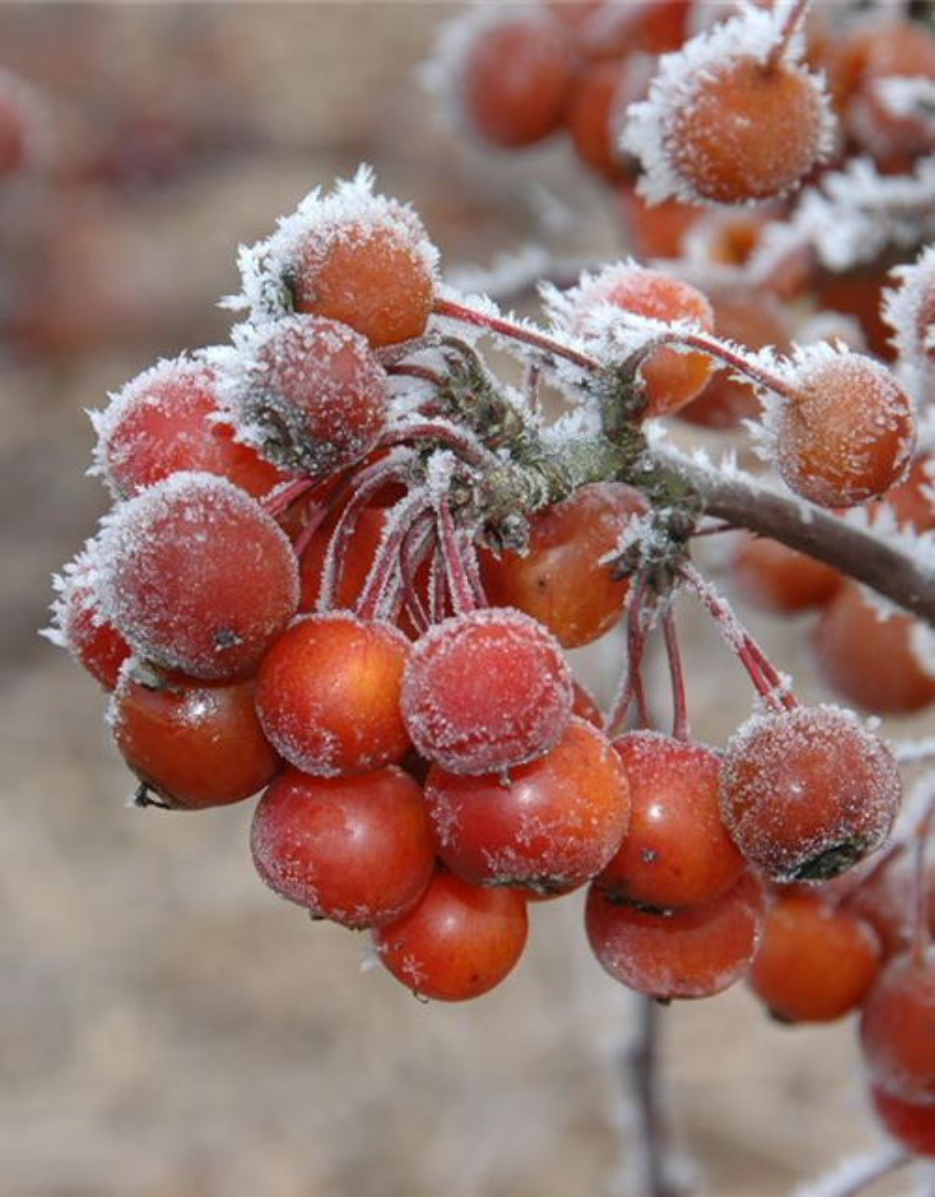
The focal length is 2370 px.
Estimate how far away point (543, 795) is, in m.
0.14
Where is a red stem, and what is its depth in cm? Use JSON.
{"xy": [631, 661], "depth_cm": 15.9}
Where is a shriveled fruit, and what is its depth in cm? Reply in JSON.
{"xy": [808, 792], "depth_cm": 14.6}
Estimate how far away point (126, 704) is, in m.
0.15
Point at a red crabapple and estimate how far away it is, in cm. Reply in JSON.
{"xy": [197, 576], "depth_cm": 13.6}
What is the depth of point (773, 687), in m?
0.16
